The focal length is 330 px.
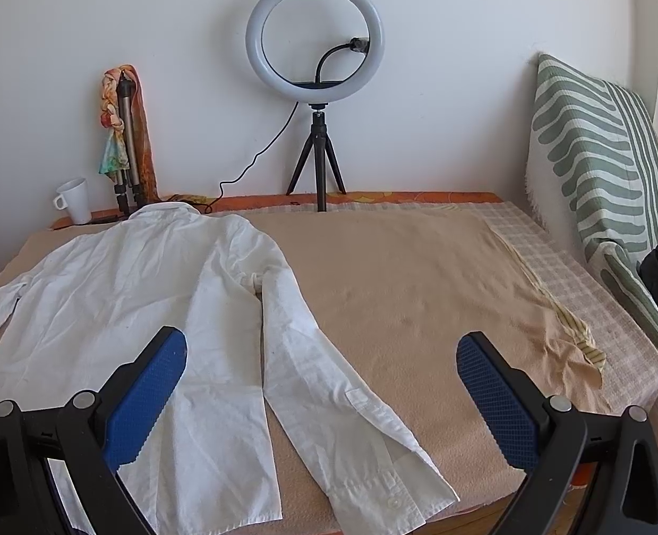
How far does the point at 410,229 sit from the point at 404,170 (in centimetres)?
21.9

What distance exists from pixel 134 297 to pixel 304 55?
0.539 meters

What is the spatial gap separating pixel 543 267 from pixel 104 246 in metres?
0.814

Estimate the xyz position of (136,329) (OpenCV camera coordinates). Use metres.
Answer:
(-0.248, 0.085, 0.368)

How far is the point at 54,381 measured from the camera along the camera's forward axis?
10.94 inches

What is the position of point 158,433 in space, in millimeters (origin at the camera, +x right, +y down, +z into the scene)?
(-168, 172, 267)

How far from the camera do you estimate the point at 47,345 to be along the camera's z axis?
315mm

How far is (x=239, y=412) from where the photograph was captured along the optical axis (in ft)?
0.968

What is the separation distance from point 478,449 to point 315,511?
167mm

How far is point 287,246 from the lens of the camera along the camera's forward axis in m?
0.543

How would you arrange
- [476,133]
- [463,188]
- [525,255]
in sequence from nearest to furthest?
[525,255] < [476,133] < [463,188]

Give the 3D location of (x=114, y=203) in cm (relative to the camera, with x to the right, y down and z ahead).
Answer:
(-52.7, -14.6, 67.2)

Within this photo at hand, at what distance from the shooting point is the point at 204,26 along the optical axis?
1.580 ft

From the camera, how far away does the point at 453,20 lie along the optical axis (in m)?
0.528

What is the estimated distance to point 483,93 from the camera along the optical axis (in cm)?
63.8

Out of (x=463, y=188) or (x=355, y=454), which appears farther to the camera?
(x=463, y=188)

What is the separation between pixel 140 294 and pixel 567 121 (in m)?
0.929

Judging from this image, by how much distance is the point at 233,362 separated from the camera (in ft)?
1.150

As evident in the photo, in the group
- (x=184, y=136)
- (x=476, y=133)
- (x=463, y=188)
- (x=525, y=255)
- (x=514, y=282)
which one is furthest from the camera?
(x=463, y=188)

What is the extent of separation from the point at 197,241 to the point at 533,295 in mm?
568

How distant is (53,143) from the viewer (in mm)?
543

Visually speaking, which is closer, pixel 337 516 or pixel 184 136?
pixel 337 516

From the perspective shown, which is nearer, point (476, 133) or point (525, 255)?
point (525, 255)
